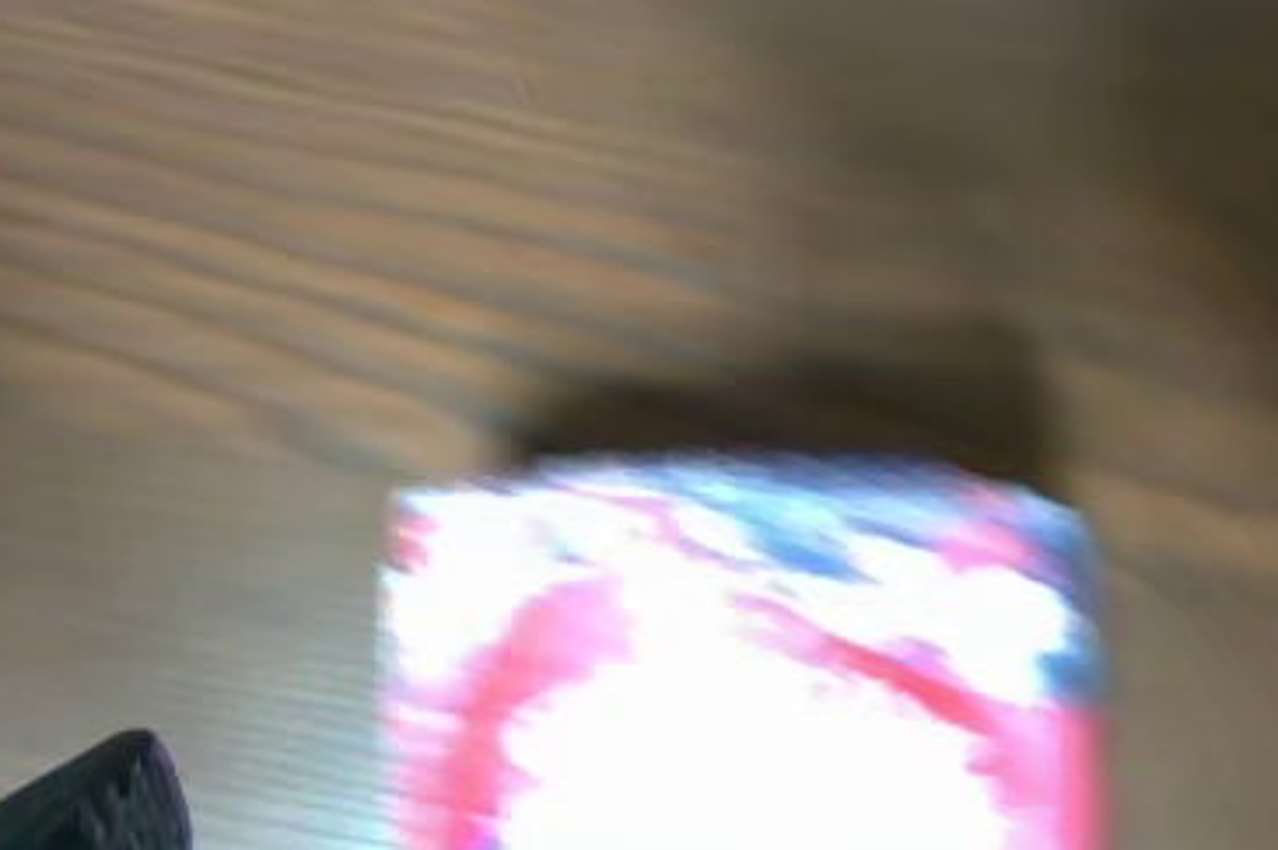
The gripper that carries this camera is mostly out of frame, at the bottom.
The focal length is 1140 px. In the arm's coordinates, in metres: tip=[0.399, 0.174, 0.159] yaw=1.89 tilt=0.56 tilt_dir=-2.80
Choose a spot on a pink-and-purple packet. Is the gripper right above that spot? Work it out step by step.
Pink-and-purple packet: pixel (747, 666)
Where the gripper would land: (735, 668)
Gap right in the picture ≈ 0.002 m
Gap up in the picture ≈ 0.000 m
Picture right, in the arm's axes = (cos(yaw), sin(yaw)) = (cos(1.89), sin(1.89)) = (-0.314, 0.949)
Picture up, in the arm's axes = (-sin(yaw), cos(yaw)) = (-0.949, -0.314)
Move = gap right * picture right + gap up * picture up = 0.002 * (-0.314, 0.949) + 0.000 * (-0.949, -0.314) = (-0.001, 0.002) m
Target = tip + move = (0.399, 0.174) + (-0.001, 0.002) = (0.398, 0.176) m
Length of the move = sqrt((-0.001)^2 + 0.002^2) = 0.002 m
Lined up (within 0.02 m)? 0.002 < 0.02, so yes
